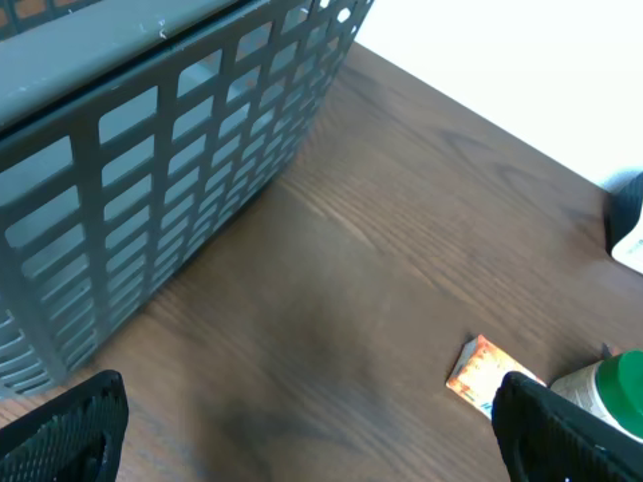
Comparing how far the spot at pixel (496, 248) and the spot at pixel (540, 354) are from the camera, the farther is the spot at pixel (496, 248).
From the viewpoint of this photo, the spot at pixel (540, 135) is twenty-five inches away.
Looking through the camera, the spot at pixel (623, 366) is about fourteen inches away.
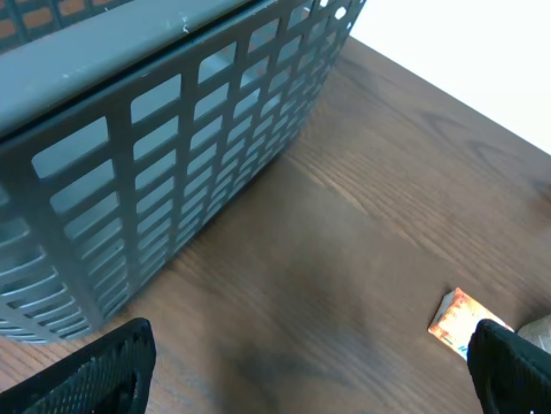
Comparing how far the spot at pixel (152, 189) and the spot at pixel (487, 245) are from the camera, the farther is the spot at pixel (487, 245).
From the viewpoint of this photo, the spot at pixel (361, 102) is twenty-one inches away.
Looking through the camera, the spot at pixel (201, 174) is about ten inches away.
